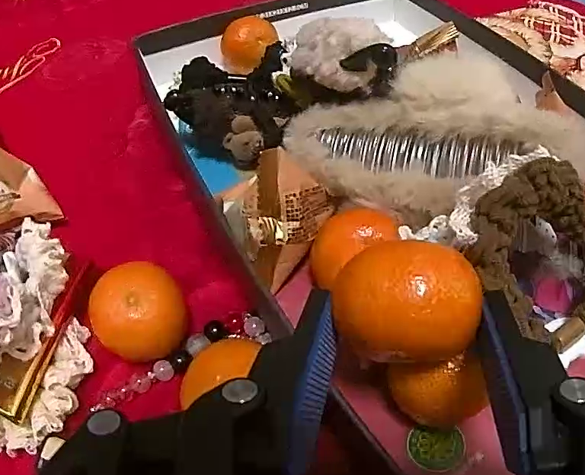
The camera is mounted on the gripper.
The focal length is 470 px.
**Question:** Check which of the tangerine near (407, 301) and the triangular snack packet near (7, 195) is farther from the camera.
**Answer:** Looks like the triangular snack packet.

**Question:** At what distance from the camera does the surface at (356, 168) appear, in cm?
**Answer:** Roughly 17.7 cm from the viewpoint.

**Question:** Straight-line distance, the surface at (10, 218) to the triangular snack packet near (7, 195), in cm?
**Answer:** It's about 1.1 cm.

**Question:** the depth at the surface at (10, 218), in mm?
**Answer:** I'd say 199 mm.

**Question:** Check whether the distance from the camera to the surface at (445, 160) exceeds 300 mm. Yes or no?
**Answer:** No

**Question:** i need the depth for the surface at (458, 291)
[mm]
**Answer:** Approximately 103 mm.

